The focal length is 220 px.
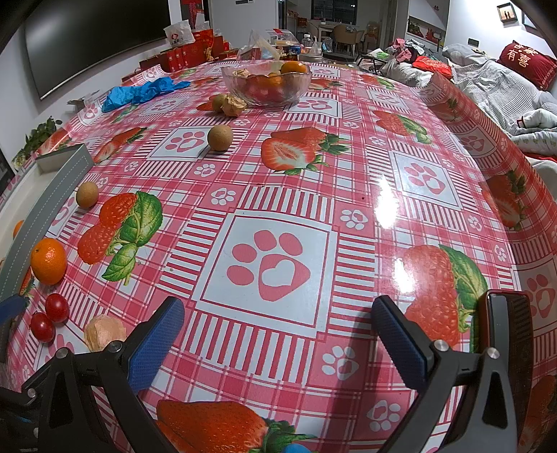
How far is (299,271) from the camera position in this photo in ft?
0.409

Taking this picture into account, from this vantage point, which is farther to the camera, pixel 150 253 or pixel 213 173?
pixel 213 173

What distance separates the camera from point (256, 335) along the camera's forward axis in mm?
102

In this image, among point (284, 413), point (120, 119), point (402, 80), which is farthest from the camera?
point (402, 80)

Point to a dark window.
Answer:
(335, 3)

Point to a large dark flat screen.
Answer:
(94,28)

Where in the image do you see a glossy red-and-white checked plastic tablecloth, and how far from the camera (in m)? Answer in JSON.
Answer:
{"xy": [354, 177], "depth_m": 0.177}

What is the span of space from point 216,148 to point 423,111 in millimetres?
370

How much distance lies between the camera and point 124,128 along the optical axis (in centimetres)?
26.8

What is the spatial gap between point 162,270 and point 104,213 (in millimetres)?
100

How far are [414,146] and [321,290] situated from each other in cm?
21.8

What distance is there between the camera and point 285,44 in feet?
2.774

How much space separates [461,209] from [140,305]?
0.270 meters

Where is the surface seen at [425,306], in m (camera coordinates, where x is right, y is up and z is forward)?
(0.090, -0.048, 0.108)

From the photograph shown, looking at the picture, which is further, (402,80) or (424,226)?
(402,80)

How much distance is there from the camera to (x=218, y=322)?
0.348 feet

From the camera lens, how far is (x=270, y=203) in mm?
157

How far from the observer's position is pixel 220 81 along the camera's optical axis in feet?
1.222

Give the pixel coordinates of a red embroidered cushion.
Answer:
[527, 62]

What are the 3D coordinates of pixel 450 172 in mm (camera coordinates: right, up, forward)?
(196, 64, 192)

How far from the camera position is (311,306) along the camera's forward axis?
112mm
